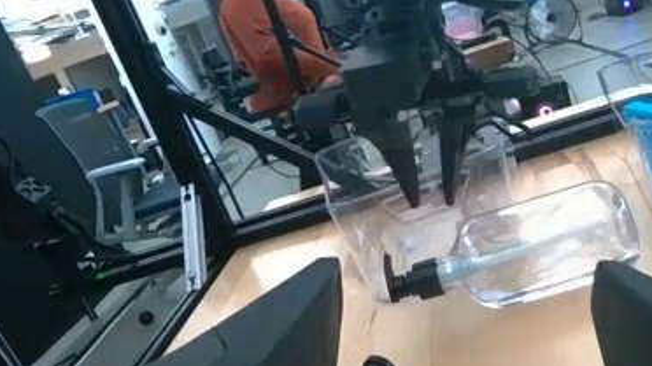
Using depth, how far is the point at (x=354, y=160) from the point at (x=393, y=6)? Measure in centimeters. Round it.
The Euclidean distance from the point at (x=354, y=160) to the point at (x=393, y=6) measures 16 centimeters.
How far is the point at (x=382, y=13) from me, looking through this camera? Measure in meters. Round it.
In this image, the depth of the point at (x=382, y=13) is roughly 0.37 meters.
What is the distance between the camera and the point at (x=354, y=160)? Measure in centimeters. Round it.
The point at (x=354, y=160) is at a depth of 49 centimeters.
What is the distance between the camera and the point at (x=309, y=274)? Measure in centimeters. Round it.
The distance between the lens and the point at (x=309, y=274) is 10 centimeters.
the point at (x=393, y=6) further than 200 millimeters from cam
Yep.
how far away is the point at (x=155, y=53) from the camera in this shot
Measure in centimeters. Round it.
Seen from the camera, the point at (x=155, y=53) lies at a depth of 79 centimeters.
